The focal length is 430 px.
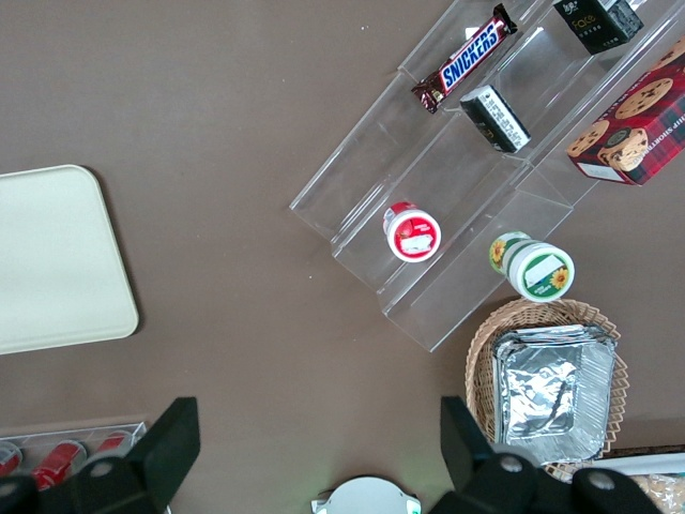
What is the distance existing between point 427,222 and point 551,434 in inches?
17.28

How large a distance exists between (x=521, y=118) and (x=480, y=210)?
0.431ft

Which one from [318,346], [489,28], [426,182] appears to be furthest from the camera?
[318,346]

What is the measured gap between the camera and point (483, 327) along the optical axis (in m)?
0.62

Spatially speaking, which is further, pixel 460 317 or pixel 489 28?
pixel 460 317

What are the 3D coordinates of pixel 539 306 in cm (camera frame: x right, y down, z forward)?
(28.7, 8.0, 64.1)

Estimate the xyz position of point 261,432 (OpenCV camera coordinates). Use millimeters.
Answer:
(-144, 295, 704)

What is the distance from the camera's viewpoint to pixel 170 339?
654 mm

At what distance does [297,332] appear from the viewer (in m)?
0.65

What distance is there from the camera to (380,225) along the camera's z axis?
592 mm

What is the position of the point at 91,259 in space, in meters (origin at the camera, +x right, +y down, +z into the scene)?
(-0.368, 0.008, 0.611)

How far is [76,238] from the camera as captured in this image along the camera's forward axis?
601 mm

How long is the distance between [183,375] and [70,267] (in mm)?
229

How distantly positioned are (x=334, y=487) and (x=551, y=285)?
559 millimetres

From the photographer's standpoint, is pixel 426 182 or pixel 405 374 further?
pixel 405 374

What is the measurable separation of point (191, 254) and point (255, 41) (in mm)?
300

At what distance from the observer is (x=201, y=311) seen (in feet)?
2.10

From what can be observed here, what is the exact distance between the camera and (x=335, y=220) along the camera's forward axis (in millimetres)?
604

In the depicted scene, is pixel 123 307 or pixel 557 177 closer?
pixel 557 177

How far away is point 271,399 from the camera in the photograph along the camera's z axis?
686 mm

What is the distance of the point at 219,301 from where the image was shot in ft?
2.09

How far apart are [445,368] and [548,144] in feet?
1.21

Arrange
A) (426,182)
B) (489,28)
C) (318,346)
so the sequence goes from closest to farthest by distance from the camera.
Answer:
(489,28) < (426,182) < (318,346)
